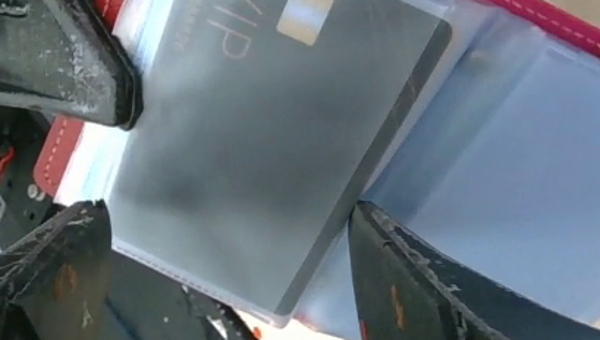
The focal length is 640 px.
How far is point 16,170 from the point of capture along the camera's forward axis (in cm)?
46.3

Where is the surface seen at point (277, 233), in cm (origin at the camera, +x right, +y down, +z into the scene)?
(-0.5, 1.4, 14.5)

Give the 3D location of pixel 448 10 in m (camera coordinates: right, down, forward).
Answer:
(0.027, -0.029, 0.118)

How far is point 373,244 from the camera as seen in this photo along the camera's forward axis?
0.13m

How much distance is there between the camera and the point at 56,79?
145 mm

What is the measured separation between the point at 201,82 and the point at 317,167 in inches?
1.20

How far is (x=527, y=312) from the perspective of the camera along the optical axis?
88 mm

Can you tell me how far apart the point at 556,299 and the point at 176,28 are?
10.4cm

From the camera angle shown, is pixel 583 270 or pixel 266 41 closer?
pixel 266 41

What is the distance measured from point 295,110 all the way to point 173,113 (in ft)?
0.09

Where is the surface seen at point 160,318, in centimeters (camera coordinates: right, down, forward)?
(-8.4, 8.9, 38.0)

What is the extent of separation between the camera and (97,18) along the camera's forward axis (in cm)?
14.0

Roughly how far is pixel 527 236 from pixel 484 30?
0.05 m

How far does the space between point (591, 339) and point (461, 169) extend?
0.06 meters

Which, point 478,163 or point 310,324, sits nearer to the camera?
point 478,163

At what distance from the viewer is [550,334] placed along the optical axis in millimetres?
79

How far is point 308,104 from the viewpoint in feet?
0.43

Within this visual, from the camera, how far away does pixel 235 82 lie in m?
0.13

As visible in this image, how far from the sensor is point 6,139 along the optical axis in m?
0.47

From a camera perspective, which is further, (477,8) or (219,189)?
(219,189)

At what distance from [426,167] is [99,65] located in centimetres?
7.4
